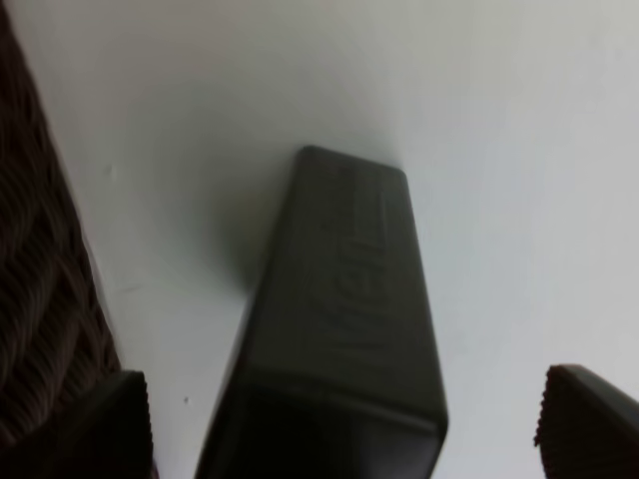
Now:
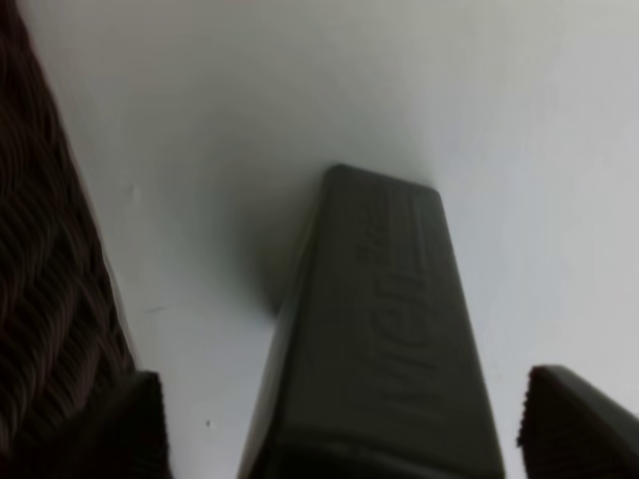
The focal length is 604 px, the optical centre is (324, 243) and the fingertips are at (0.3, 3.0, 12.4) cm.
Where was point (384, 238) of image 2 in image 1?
[349, 212]
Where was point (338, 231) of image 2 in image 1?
[305, 204]
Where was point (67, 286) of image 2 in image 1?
[46, 262]
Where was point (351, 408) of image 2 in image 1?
[308, 354]
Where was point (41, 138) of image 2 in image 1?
[22, 119]
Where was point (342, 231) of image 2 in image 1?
[309, 204]
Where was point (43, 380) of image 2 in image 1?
[24, 347]
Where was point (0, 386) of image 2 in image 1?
out of view
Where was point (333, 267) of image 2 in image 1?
[299, 235]
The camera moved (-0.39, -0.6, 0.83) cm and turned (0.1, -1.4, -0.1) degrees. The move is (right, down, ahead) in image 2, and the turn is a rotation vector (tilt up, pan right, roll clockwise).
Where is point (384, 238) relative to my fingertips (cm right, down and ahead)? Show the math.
In image 1: (349, 212)
Lens distortion: small
Corrected for the turn = (349, 212) rotated by (-0.1, 1.4, 0.1) degrees = (364, 213)
Shift in y = 213 - 238 = -25 px
Pixels from centre = 213 - 243 = -30 px
Depth = (focal length · move down - pixels from centre · move ahead) / shift = (604 · (-0.6) - (-30) · 0.83) / (-25) = (-362.4 - (-24.9)) / (-25) = -337.5 / (-25) = 13.5 cm
Right of the camera = (x - centre x) · depth / focal length = (384 - 324) · 13.5 / 604 = 1.3 cm
Down from the camera = (y - centre y) · depth / focal length = (238 - 243) · 13.5 / 604 = -0.1 cm
Offset = (right, down, depth) - fingertips = (1.3, -0.1, 13.5) - (0.3, 3.0, 12.4) = (1.0, -3.1, 1.1) cm
Is that point where the fingertips would close? no
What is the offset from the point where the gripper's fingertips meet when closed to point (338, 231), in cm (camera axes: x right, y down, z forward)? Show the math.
In image 1: (305, 204)
Lens distortion: small
Corrected for the turn = (305, 204) rotated by (-0.1, 1.4, 0.1) degrees = (320, 205)
Shift in y = 205 - 231 = -26 px
Pixels from centre = 205 - 243 = -38 px
Depth = (focal length · move down - pixels from centre · move ahead) / shift = (604 · (-0.6) - (-38) · 0.83) / (-26) = (-362.4 - (-31.54)) / (-26) = -330.86 / (-26) = 12.7 cm
Right of the camera = (x - centre x) · depth / focal length = (338 - 324) · 12.7 / 604 = 0.3 cm
Down from the camera = (y - centre y) · depth / focal length = (231 - 243) · 12.7 / 604 = -0.3 cm
Offset = (right, down, depth) - fingertips = (0.3, -0.3, 12.7) - (0.3, 3.0, 12.4) = (0.0, -3.3, 0.3) cm
Is that point where the fingertips would close? no
